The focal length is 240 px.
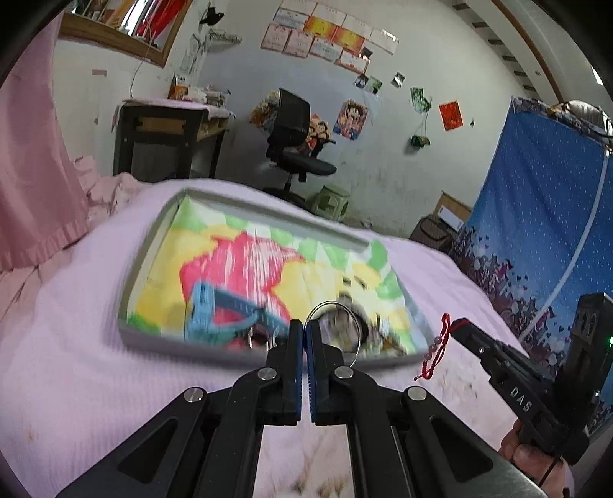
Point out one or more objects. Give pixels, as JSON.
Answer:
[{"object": "red cord bracelet", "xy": [437, 347]}]

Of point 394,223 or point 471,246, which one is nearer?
point 471,246

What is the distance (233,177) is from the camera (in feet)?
6.452

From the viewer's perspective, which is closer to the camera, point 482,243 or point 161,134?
point 161,134

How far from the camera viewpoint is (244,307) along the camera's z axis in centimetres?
20.3

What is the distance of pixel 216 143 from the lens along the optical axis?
170.1cm

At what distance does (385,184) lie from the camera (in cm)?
227.1

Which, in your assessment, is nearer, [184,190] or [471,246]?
[184,190]

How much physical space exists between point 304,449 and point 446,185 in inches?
119.67

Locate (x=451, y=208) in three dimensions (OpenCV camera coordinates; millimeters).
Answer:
(1121, -445, 1487)

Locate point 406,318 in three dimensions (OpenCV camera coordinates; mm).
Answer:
(155, 78, 324)

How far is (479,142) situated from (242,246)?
3.307m

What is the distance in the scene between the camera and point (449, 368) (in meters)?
0.265

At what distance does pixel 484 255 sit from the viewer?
1.070m

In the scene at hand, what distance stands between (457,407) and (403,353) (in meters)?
0.117

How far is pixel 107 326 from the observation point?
5.52 inches

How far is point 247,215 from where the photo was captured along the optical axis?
35.9 centimetres

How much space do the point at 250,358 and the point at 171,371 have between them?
6.2 centimetres
